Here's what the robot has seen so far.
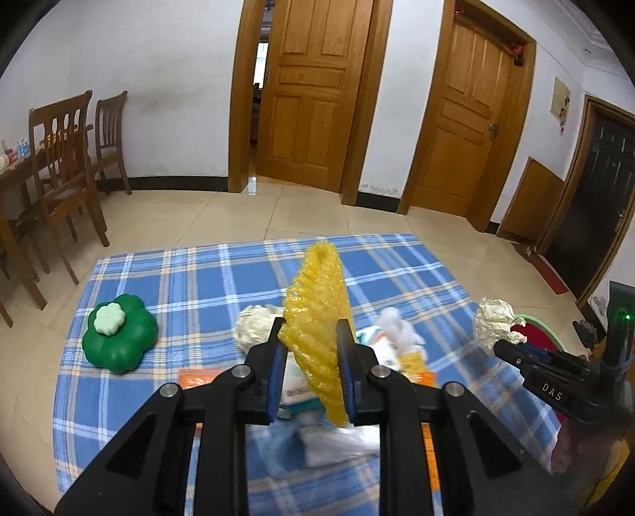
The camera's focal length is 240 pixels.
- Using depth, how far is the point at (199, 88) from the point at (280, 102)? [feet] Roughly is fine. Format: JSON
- {"estimate_ft": 2}
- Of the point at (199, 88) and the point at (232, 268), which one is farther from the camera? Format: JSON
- {"estimate": "point at (199, 88)"}
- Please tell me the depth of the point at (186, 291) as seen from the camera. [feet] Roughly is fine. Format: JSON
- {"estimate_ft": 1}
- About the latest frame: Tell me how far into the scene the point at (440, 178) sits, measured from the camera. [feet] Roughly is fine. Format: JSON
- {"estimate_ft": 6}
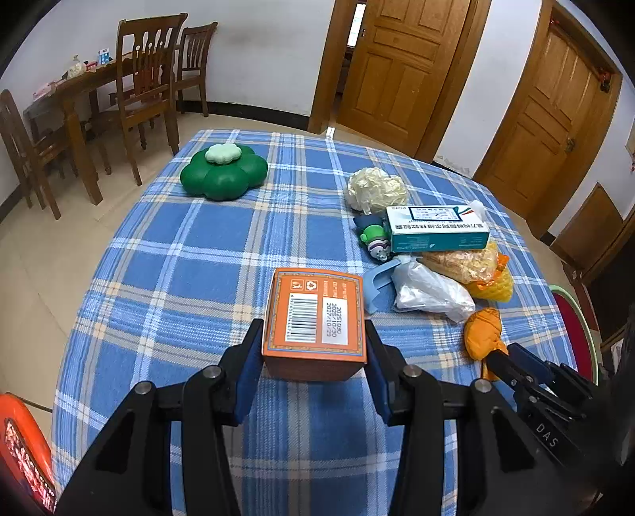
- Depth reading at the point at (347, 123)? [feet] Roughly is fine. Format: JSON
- {"estimate_ft": 6}
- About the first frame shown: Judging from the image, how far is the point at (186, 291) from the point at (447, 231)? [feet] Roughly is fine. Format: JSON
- {"estimate_ft": 7}
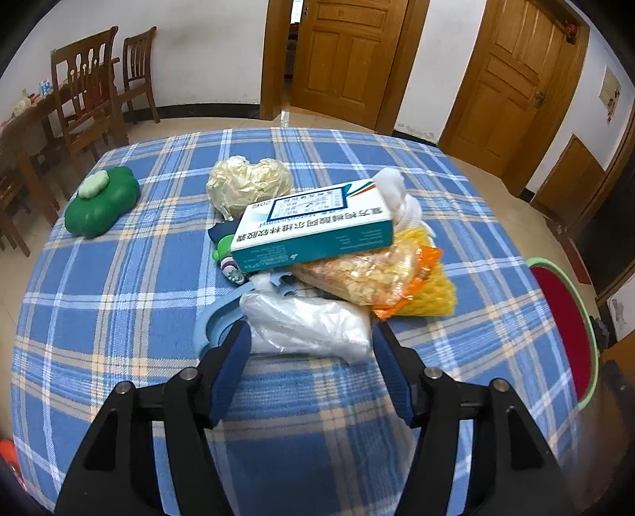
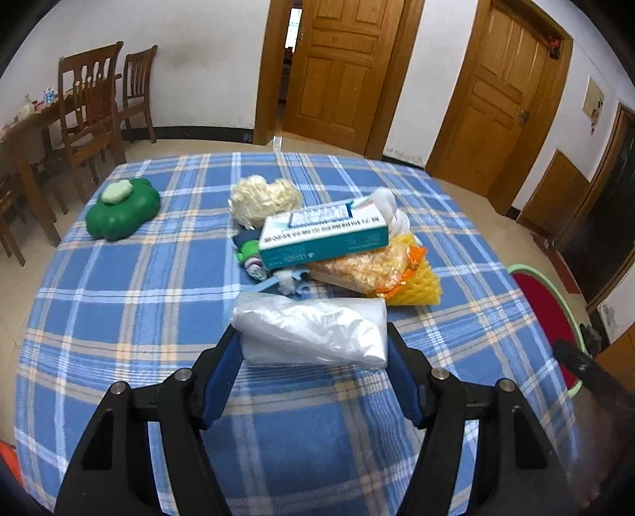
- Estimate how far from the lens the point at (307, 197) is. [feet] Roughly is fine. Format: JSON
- {"estimate_ft": 1}
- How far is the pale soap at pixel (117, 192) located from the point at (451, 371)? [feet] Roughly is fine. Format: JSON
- {"estimate_ft": 1}
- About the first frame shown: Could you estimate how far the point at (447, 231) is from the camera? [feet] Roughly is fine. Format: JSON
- {"estimate_ft": 6}
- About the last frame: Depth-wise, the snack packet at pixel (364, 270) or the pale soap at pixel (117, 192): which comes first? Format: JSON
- {"estimate": "snack packet"}
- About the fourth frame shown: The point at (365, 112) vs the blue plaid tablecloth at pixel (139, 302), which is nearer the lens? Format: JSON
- {"estimate": "blue plaid tablecloth at pixel (139, 302)"}
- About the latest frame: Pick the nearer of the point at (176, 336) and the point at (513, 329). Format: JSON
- {"estimate": "point at (176, 336)"}
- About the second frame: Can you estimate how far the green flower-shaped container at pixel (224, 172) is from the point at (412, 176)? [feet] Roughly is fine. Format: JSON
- {"estimate_ft": 1}
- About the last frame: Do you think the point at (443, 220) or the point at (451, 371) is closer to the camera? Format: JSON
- {"estimate": "point at (451, 371)"}
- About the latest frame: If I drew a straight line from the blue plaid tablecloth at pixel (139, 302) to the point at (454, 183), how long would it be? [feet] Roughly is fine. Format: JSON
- {"estimate_ft": 8}
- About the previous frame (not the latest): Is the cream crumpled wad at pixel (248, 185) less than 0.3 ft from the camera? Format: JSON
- {"estimate": false}
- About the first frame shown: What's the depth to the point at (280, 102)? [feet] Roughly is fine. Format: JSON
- {"estimate_ft": 5}
